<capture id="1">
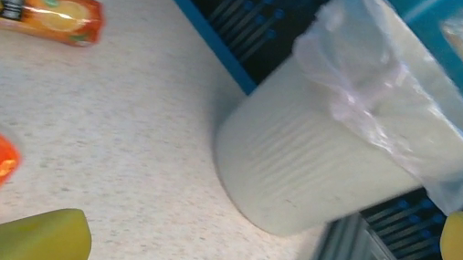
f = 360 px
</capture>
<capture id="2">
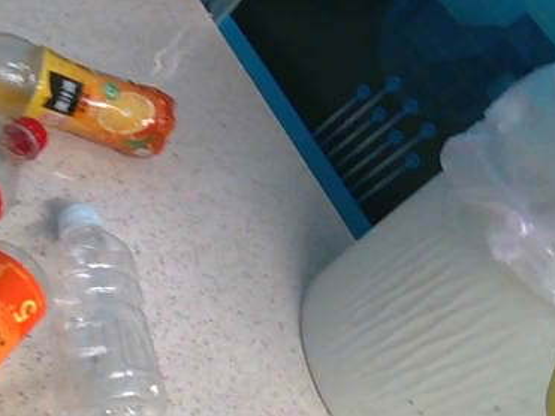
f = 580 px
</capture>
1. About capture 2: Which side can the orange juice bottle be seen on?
left
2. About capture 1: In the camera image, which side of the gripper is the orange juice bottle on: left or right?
left
